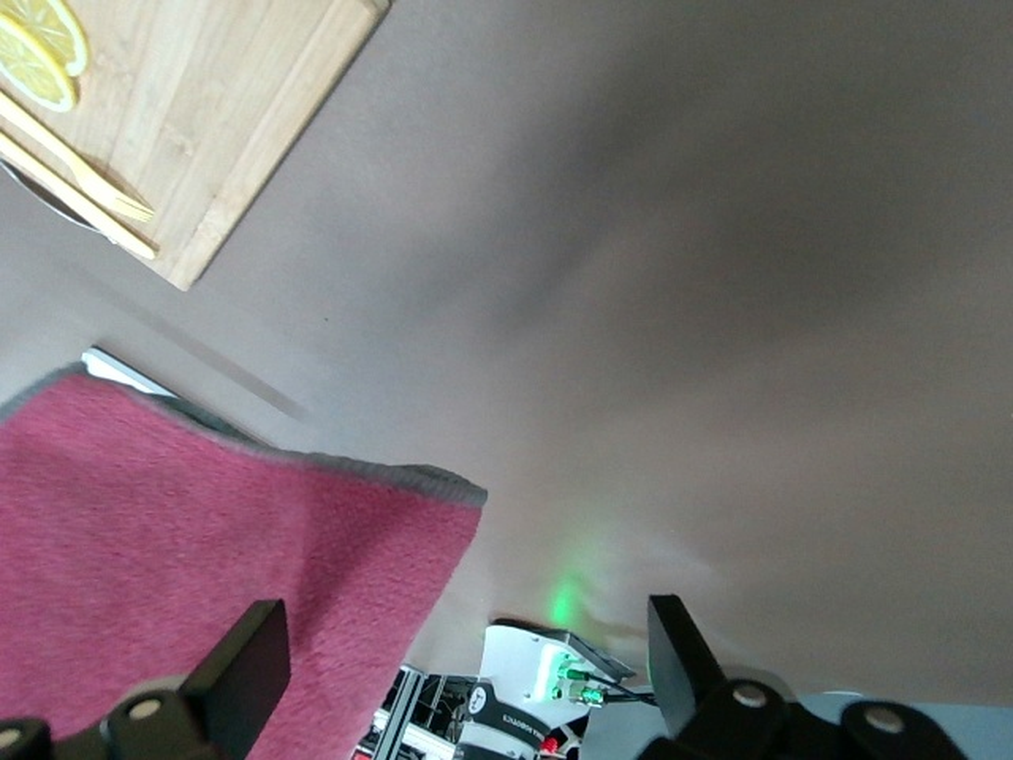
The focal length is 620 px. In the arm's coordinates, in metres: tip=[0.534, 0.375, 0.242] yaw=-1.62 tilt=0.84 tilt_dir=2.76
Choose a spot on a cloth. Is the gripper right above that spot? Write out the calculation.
Cloth: at (149, 523)
Spot straight below the gripper: (646, 152)
Error right in the image ≈ -0.114 m
Error up in the image ≈ -0.022 m
Image right, in the arm's axes = (cos(yaw), sin(yaw)) = (cos(-1.62), sin(-1.62)) = (-0.049, -0.999)
Image up, in the arm's axes = (-sin(yaw), cos(yaw)) = (0.999, -0.049)
Move = error right × image right + error up × image up = -0.114 × (-0.049, -0.999) + (-0.022) × (0.999, -0.049) = (-0.016, 0.115) m
New position = tip + move = (0.534, 0.375) + (-0.016, 0.115) = (0.518, 0.490) m
Distance to move = √((-0.016)² + 0.115²) = 0.116 m
Lined up (within 0.02 m)? 0.116 ≥ 0.02, so no
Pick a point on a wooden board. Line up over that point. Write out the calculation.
Wooden board: at (198, 87)
Spot straight below the gripper: (646, 152)
Error right in the image ≈ -0.252 m
Error up in the image ≈ 0.002 m
Image right, in the arm's axes = (cos(yaw), sin(yaw)) = (cos(-1.62), sin(-1.62)) = (-0.049, -0.999)
Image up, in the arm's axes = (-sin(yaw), cos(yaw)) = (0.999, -0.049)
Move = error right × image right + error up × image up = -0.252 × (-0.049, -0.999) + 0.002 × (0.999, -0.049) = (0.014, 0.252) m
New position = tip + move = (0.534, 0.375) + (0.014, 0.252) = (0.548, 0.627) m
Distance to move = √(0.014² + 0.252²) = 0.252 m
Lined up already (within 0.02 m)? 0.252 ≥ 0.02, so no
